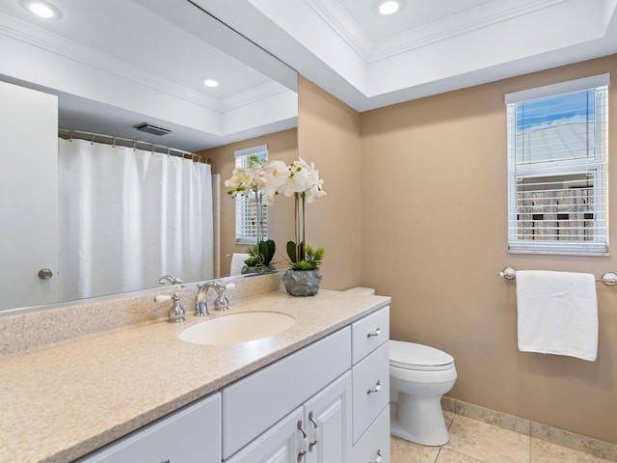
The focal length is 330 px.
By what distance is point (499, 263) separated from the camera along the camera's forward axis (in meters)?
2.04

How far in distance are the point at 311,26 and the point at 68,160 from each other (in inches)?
51.8

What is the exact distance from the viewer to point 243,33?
1.54 metres

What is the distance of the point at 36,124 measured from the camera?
988 mm

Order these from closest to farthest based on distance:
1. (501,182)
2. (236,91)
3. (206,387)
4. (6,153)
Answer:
(206,387)
(6,153)
(236,91)
(501,182)

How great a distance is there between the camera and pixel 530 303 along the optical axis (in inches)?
73.4

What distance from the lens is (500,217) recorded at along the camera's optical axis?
6.67 ft

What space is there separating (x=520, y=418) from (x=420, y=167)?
1.68m

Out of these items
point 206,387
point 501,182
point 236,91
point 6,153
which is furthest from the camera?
point 501,182

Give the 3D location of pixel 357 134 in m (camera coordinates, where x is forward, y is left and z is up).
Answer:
(2.54, -0.38, 0.75)

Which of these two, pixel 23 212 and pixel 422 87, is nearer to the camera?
pixel 23 212

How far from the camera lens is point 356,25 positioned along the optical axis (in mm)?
1973

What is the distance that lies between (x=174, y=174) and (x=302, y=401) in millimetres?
1038

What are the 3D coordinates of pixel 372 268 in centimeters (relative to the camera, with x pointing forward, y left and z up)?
(252, -49, -28)

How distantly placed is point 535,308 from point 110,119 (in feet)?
7.43

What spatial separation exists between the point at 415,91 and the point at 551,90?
758 mm

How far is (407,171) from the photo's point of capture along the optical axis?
2.36 meters

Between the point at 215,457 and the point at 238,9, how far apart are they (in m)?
1.59

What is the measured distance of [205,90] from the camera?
4.97ft

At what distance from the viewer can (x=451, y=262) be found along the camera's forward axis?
2195 millimetres

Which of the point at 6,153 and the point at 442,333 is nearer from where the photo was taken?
the point at 6,153

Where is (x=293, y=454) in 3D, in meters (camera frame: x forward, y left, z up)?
(0.99, 0.05, -0.68)

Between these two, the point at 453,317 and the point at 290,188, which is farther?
the point at 453,317
